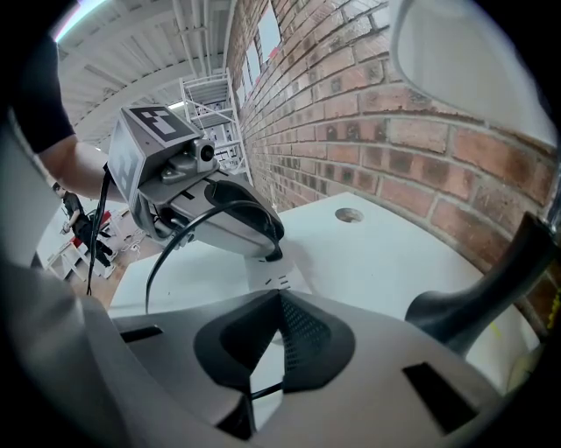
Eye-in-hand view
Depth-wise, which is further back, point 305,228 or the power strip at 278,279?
Point 305,228

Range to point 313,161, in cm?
Approx. 44.2 centimetres

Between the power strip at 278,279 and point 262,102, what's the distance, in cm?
Approx. 93.9 centimetres

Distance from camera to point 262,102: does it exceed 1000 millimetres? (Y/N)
N

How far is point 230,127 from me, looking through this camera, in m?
Approx. 1.839 metres

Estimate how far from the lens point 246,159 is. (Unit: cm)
Approx. 161.6 centimetres

